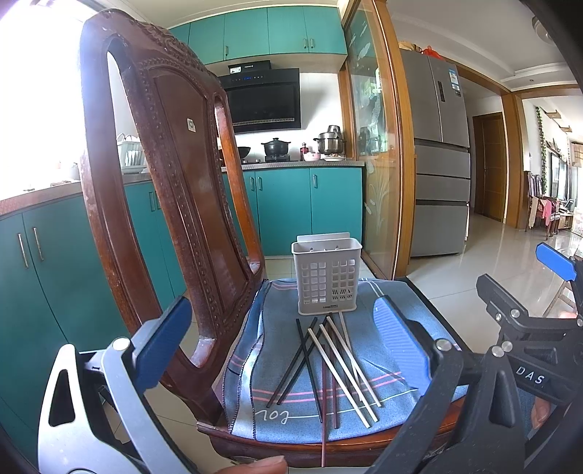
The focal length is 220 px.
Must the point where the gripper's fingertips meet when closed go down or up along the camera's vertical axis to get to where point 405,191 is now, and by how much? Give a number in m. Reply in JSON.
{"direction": "up", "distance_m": 0.279}

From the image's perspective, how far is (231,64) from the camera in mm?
1527

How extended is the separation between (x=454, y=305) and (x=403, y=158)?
36.99 inches

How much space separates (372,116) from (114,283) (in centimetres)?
163.2

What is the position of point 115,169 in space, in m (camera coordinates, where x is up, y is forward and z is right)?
(0.057, 0.146, -0.143)

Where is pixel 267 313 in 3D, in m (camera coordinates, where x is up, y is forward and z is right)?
(-0.178, 0.496, -0.037)

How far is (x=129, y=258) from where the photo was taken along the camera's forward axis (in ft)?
0.520

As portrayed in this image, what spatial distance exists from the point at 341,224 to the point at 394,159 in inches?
29.39

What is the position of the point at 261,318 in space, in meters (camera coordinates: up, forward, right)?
(-0.178, 0.463, -0.046)

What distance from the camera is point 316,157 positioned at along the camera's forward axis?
64.26 inches

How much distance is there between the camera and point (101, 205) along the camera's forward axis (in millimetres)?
134

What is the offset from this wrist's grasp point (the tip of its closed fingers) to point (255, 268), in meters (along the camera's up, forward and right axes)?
(-0.037, 0.371, -0.061)

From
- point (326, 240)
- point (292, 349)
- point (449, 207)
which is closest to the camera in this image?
point (292, 349)

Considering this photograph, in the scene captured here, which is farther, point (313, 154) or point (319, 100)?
point (319, 100)

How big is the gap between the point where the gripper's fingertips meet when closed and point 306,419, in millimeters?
236

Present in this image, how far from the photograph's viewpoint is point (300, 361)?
35.3 cm

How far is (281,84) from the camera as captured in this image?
1579 mm

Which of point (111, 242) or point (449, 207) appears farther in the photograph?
point (449, 207)

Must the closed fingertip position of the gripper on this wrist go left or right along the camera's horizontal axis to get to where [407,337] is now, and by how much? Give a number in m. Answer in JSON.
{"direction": "right", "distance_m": 0.051}

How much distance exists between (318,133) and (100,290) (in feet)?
6.871

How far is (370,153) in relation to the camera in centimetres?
145.6

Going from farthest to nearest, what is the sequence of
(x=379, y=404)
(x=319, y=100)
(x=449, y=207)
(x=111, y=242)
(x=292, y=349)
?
1. (x=319, y=100)
2. (x=449, y=207)
3. (x=292, y=349)
4. (x=379, y=404)
5. (x=111, y=242)

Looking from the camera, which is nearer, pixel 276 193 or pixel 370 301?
pixel 370 301

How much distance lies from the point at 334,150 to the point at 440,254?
1.348m

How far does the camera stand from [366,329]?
418 mm

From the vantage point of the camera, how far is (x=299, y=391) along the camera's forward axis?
0.280m

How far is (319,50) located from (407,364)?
209.2cm
